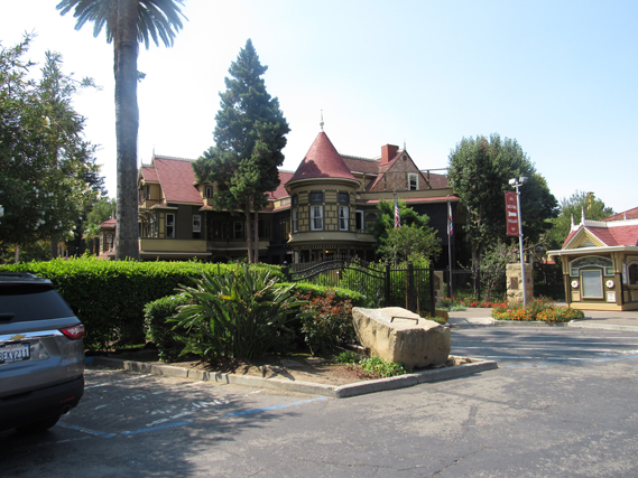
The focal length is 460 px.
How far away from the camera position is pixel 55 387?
461 centimetres

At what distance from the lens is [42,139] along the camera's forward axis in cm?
1503

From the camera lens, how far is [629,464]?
423 cm

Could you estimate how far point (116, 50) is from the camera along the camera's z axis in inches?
571

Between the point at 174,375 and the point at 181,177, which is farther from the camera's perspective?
the point at 181,177

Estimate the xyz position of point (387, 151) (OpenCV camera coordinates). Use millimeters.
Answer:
(6581, -8408, 44577)

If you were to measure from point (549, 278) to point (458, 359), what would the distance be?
29.1 metres

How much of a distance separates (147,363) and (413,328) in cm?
502

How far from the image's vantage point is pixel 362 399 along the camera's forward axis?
6.63 metres

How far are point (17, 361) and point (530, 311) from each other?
1798 centimetres

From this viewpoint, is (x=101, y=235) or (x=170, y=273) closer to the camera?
(x=170, y=273)

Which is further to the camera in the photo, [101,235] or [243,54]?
[101,235]

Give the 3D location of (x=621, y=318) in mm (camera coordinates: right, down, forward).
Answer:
(12179, 3204, 18634)

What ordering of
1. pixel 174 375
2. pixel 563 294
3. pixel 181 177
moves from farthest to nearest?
pixel 181 177, pixel 563 294, pixel 174 375

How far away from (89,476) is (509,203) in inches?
770

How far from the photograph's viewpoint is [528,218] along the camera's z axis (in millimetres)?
35192

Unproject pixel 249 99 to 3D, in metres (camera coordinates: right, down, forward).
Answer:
(-5.08, -10.25, 33.89)

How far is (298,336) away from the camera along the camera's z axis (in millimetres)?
9689

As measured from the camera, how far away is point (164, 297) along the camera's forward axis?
995 cm

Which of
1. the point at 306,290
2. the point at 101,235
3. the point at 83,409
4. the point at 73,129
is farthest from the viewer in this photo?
the point at 101,235

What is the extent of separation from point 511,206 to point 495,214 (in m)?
14.1

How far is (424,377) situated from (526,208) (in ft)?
98.0

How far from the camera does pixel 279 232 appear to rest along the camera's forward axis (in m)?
39.5
